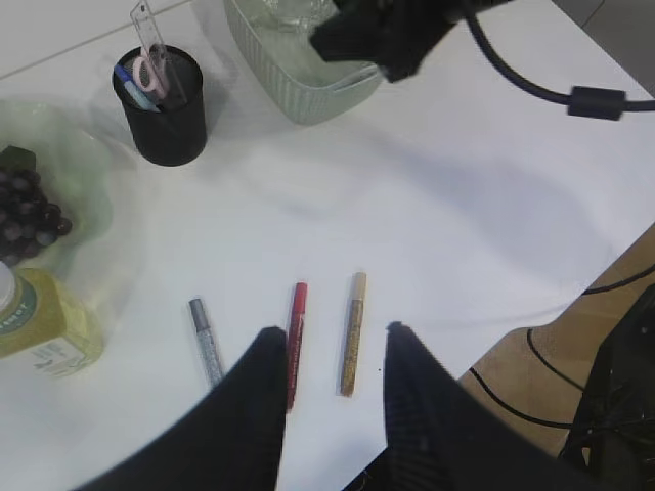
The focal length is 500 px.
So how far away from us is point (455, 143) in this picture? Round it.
Around 65 cm.

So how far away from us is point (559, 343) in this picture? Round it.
Around 144 cm.

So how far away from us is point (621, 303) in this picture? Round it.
Around 153 cm.

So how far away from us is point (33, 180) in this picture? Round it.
Around 51 cm.

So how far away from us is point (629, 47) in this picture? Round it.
Around 126 cm.

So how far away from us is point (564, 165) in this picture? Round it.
Around 67 cm.

